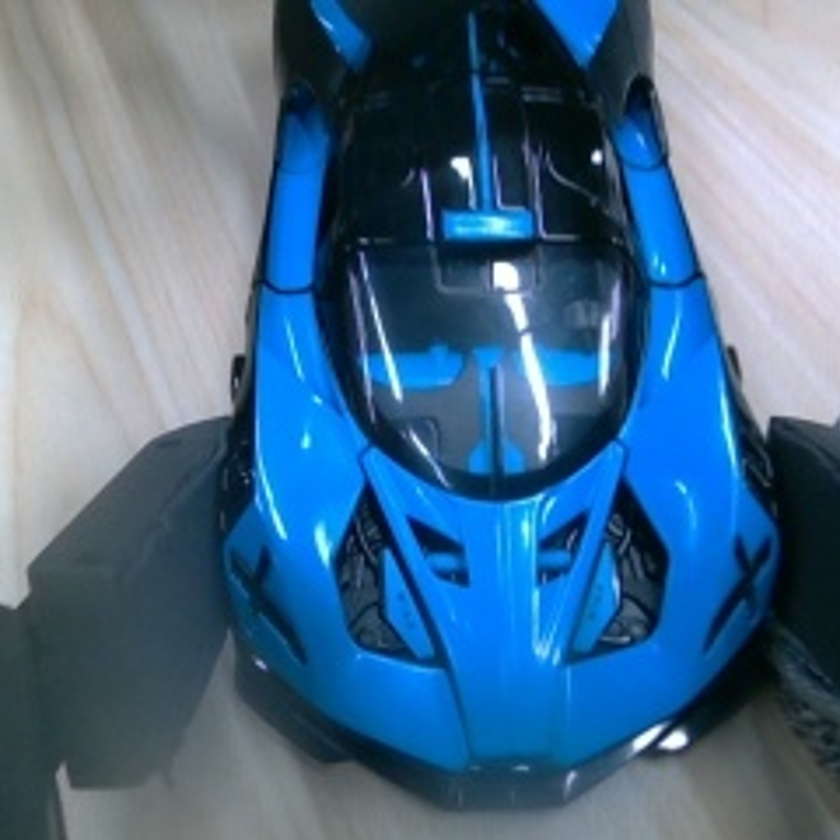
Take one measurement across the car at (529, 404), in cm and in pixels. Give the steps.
Real span ≈ 5.7 cm
Opposite edges: (236, 404), (743, 404)
Span in the image = 743 - 236 = 507 px
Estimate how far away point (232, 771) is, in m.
0.096
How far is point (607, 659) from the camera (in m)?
0.073
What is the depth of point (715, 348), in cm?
8.8
